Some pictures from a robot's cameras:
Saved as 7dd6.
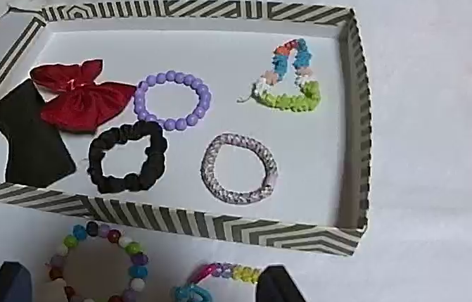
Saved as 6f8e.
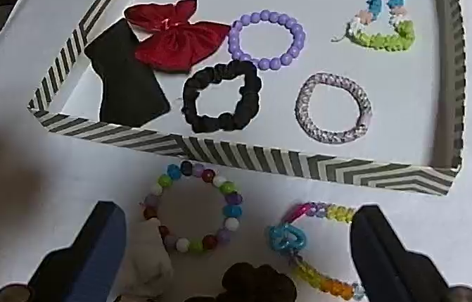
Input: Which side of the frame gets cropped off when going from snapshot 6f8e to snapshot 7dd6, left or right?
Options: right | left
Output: left
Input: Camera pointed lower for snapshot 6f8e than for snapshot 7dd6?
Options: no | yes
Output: yes
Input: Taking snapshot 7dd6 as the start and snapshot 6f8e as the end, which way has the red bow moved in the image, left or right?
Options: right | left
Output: right
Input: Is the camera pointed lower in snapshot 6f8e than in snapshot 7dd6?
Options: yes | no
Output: yes
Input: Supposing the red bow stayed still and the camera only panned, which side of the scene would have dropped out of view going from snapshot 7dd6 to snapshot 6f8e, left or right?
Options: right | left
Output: right
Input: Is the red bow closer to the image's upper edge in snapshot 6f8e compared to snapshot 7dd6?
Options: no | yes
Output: yes
